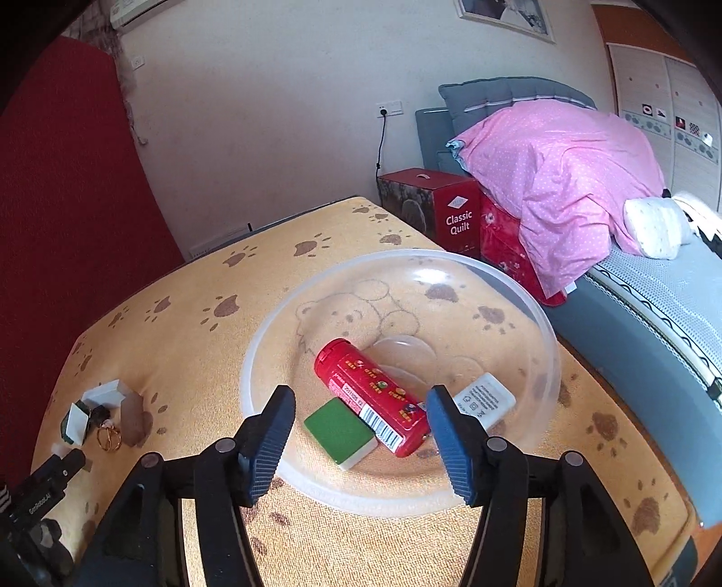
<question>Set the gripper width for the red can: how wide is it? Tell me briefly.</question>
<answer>Something like 3.0 centimeters.</answer>
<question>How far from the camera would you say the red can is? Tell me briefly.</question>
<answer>14.8 centimeters from the camera.</answer>
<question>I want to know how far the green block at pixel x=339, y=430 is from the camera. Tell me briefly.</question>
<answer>I'd say 15.7 centimeters.</answer>
